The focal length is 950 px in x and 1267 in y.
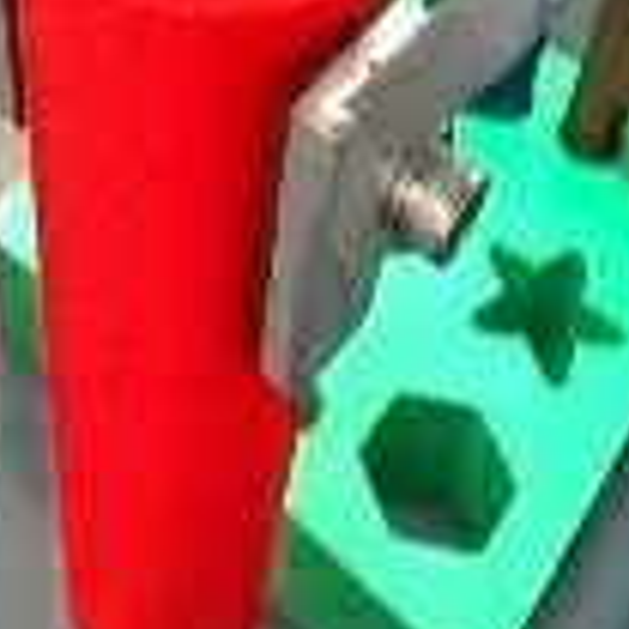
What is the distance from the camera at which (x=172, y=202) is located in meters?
0.123

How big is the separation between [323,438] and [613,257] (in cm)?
13.5

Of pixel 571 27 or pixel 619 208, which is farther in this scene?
pixel 571 27

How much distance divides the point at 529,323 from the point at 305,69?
0.995ft

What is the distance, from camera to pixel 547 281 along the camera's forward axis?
1.306 ft

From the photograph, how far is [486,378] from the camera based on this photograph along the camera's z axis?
357 millimetres

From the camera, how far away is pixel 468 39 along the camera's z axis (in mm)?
103

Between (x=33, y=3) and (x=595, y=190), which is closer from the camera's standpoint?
(x=33, y=3)

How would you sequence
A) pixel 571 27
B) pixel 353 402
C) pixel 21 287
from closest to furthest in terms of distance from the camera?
1. pixel 353 402
2. pixel 21 287
3. pixel 571 27

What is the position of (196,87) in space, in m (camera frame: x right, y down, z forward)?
(-0.014, -0.020, 0.112)

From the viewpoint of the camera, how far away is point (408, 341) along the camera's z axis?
361mm

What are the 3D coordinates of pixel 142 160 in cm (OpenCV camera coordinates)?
(-2.2, -1.5, 11.9)

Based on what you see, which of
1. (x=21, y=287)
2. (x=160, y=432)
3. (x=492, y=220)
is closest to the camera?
(x=160, y=432)

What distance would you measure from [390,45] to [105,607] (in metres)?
0.119

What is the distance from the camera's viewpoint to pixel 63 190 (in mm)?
129

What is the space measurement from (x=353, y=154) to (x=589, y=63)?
316 millimetres

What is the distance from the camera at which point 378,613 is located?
310 mm

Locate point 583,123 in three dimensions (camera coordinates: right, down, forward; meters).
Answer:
(0.107, -0.058, 0.414)

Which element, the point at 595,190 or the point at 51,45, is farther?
the point at 595,190

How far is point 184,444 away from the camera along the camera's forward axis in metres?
0.156

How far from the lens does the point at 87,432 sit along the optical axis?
16.1 cm

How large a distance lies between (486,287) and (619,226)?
6.2cm

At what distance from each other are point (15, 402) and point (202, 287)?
275 millimetres
